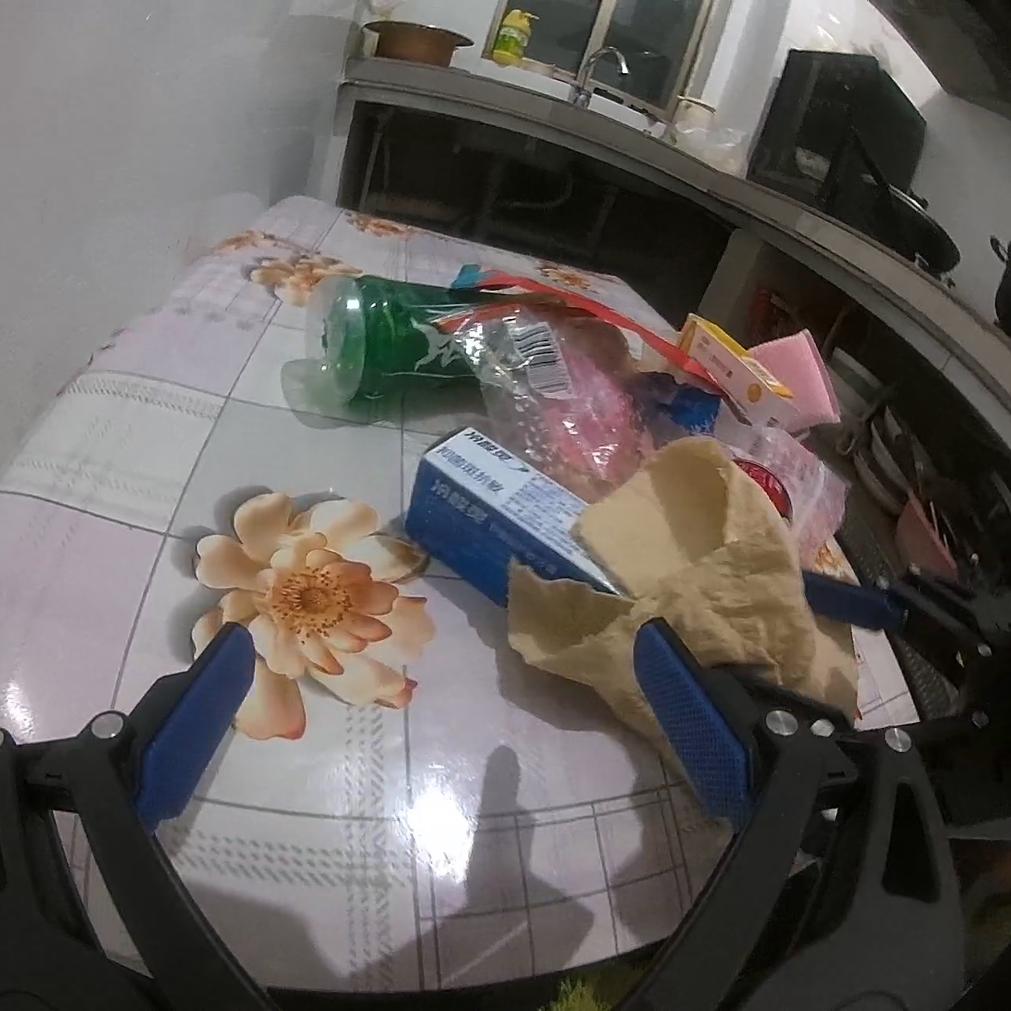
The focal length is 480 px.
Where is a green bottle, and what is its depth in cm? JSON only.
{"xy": [376, 342], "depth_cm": 22.5}
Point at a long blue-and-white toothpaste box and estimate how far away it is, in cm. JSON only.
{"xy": [484, 510], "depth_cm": 17.0}
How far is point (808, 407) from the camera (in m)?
0.308
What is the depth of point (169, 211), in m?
0.299
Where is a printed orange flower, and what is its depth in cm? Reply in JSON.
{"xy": [311, 581], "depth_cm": 17.9}
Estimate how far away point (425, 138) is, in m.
1.177
